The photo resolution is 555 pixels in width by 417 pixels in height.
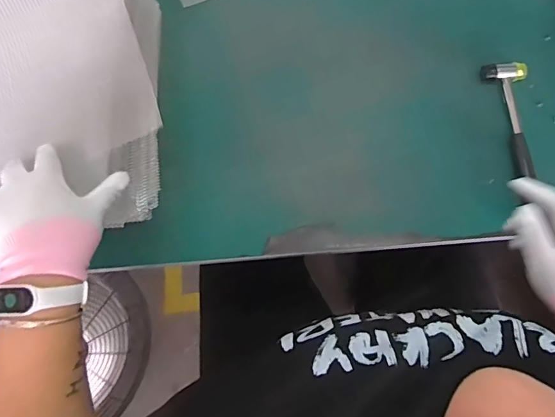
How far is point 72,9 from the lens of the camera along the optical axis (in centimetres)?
59.6

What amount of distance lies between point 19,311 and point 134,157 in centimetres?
24.1

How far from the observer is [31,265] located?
39.2 centimetres

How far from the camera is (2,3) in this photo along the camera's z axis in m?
0.589

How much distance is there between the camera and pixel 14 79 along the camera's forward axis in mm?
577

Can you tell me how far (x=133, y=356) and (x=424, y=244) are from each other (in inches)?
33.25

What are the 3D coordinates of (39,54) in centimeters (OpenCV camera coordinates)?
(-30.0, -19.7, 58.7)

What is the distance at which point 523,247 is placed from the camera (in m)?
0.401

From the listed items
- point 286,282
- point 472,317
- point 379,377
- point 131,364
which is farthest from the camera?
point 131,364

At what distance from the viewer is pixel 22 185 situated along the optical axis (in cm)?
44.5

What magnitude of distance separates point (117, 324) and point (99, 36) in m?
0.741

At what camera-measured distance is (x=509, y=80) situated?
1.960 ft

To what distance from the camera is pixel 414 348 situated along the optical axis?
32.4cm

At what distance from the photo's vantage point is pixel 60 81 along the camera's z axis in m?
0.585

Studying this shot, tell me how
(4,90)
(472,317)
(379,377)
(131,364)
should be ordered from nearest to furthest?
(379,377), (472,317), (4,90), (131,364)

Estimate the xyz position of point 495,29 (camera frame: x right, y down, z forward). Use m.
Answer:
(0.330, -0.269, 0.622)

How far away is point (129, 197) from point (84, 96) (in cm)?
14.8

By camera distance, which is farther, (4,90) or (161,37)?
(161,37)

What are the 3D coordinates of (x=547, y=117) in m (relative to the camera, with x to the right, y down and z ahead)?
(0.384, -0.129, 0.586)

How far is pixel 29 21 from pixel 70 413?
1.564ft

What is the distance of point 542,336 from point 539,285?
9.3cm

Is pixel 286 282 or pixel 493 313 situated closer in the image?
pixel 493 313

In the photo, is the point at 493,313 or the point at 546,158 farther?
the point at 546,158
